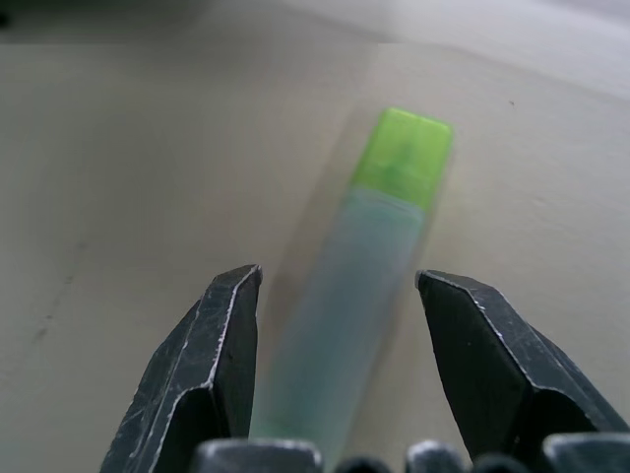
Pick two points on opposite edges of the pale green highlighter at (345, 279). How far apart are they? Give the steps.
Actual size ≈ 2.4 cm
Opposite edges: (313, 267), (392, 297)
Size in the image = sqrt((392 - 313)^2 + (297 - 267)^2) = 85 px
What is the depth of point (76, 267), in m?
0.120
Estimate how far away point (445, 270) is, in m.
0.119
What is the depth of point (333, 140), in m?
0.139
